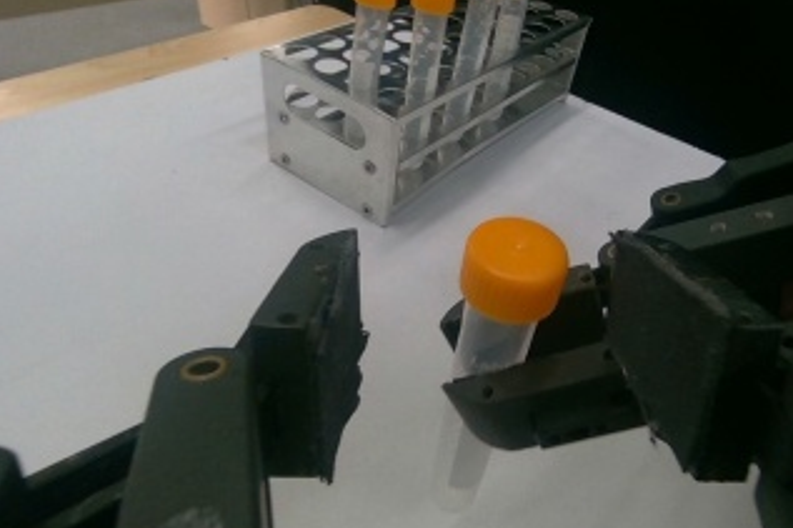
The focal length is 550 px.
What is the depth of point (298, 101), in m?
0.325
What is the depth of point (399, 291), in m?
0.290
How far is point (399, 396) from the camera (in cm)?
24.4
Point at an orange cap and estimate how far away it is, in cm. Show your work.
Position in the image: (516, 261)
Edge pixels: (461, 270), (566, 270)
Span in the image = 566 - 461 = 105 px
Actual span: about 2.1 cm
Distance from the camera = focal length * actual span / span in the image = 550 * 2.1 / 105 = 11.0 cm
